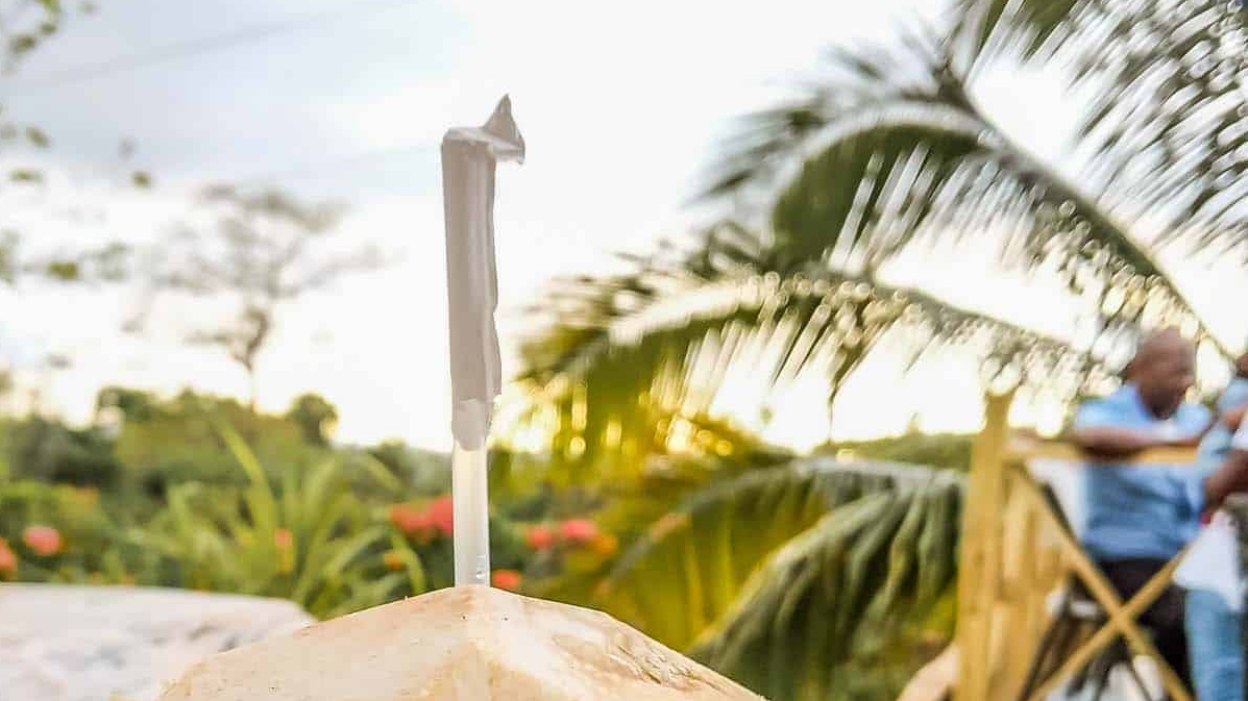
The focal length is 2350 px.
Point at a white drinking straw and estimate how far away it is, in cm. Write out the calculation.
Pixel: (472, 323)
Opposite edges: (468, 581), (506, 94)
Apparent size = √((506 - 468)² + (581 - 94)²) = 488 px
Physical size ≈ 8.1 cm
Depth = focal length × physical size / apparent size = 2350 × 8.1 / 488 = 39.0 cm
